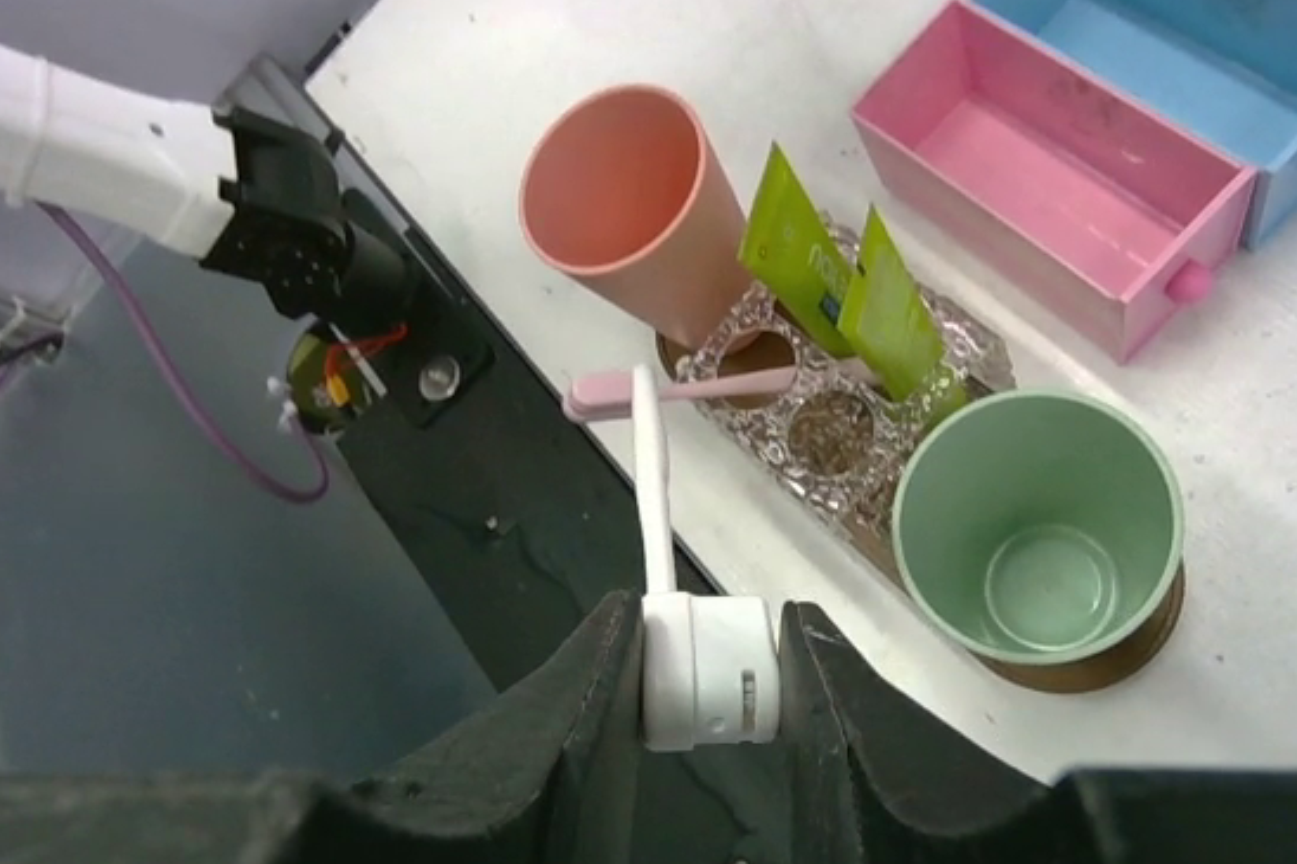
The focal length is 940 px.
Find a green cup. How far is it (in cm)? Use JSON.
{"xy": [1035, 519], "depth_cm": 40.0}
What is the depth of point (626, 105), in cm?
39.9
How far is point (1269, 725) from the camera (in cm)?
38.4
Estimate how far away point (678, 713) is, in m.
0.137
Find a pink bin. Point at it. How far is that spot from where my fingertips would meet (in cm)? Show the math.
Where the fingertips would meet: pixel (710, 616), depth ≈ 14.9 cm
Pink bin: pixel (1099, 207), depth ≈ 45.8 cm
Forward = object depth − fingertip depth = 45.8 − 14.9 = 30.9 cm
Right of the fingertips ≈ 18.6 cm
Down from the fingertips ≈ -16.3 cm
Distance = √(forward² + right² + down²) = √(30.9² + 18.6² + (-16.3)²) = 39.6 cm
